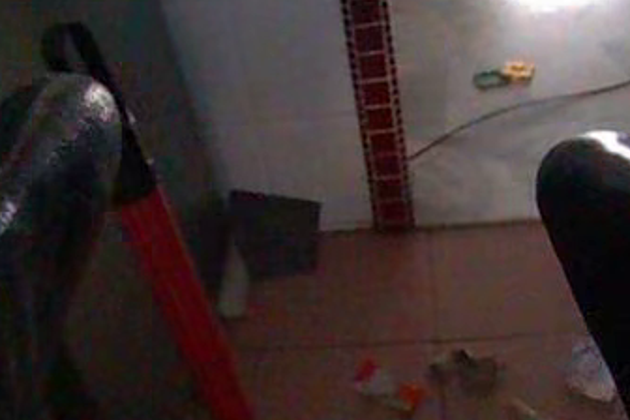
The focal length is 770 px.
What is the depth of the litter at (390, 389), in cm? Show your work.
Physical size ≈ 10.6 cm
Opposite edges: (356, 371), (417, 404)
Size in pixels = √((417 - 356)² + (404 - 371)²) = 69 px
Depth = focal length · physical size / size in pixels = 770 · 10.6 / 69 = 118.3 cm
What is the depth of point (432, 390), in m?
1.103
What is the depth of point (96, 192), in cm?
9.6
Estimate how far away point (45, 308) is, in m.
0.080
